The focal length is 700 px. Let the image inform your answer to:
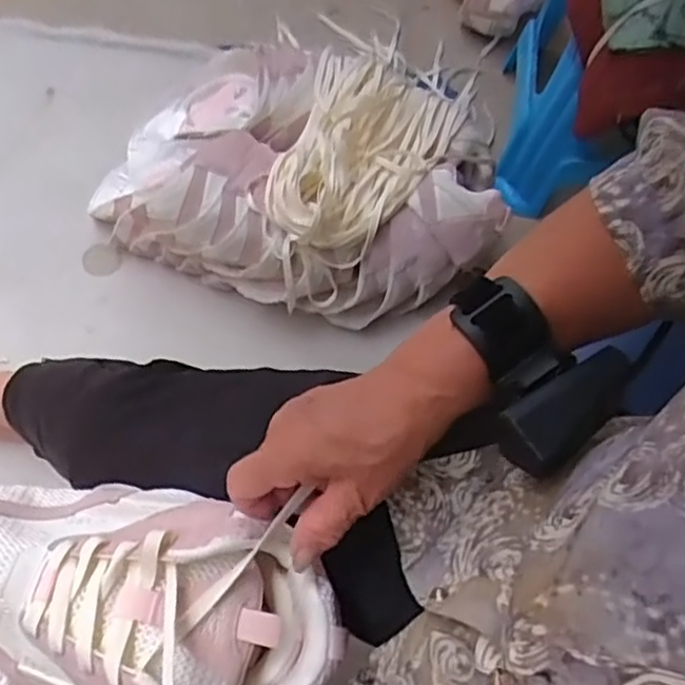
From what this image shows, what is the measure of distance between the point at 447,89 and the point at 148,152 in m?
0.467

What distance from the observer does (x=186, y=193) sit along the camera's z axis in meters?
0.767

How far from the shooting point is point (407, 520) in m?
0.406

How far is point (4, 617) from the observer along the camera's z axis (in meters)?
0.346

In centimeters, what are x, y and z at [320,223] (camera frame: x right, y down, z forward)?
(-2.3, -12.2, 71.7)

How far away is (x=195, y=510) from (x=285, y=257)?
41.0 cm

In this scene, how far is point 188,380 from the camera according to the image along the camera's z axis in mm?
472

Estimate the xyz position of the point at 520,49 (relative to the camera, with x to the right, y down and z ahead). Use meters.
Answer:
(0.264, -0.438, 1.051)

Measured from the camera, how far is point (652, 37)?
2.269 ft

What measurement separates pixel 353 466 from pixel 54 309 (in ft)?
2.044

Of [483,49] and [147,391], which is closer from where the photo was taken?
[147,391]

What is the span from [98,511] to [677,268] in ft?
1.064

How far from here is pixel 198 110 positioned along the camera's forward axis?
3.078 feet

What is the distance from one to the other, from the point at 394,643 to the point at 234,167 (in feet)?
1.786

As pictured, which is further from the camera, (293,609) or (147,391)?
(147,391)

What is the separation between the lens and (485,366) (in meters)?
0.340

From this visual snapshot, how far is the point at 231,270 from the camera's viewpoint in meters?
0.804

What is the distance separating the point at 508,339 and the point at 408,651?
0.158 metres

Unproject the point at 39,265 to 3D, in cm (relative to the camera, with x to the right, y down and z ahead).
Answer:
(-38.7, -9.9, 87.4)

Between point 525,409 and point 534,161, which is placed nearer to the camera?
point 525,409

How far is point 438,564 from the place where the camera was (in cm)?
35.1

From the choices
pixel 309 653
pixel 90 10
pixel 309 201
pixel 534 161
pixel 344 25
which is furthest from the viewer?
pixel 344 25

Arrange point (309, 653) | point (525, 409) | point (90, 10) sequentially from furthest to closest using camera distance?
1. point (90, 10)
2. point (309, 653)
3. point (525, 409)
